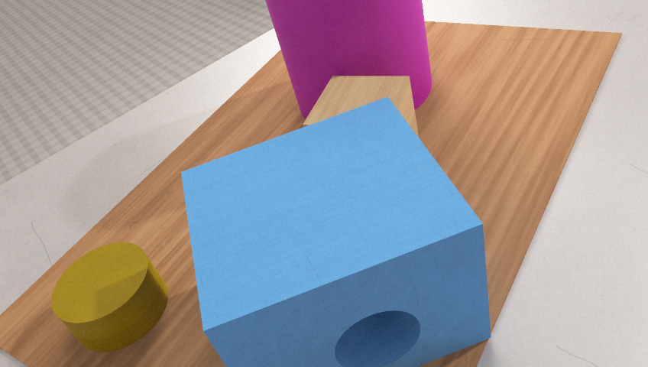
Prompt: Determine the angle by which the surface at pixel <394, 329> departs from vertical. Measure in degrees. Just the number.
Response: 57

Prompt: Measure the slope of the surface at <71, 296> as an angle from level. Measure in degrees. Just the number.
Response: 0

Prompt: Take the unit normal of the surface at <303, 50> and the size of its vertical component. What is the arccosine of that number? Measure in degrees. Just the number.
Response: 90

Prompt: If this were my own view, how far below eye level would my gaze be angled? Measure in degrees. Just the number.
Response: 40

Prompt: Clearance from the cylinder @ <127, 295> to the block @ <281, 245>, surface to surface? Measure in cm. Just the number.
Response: 3.1

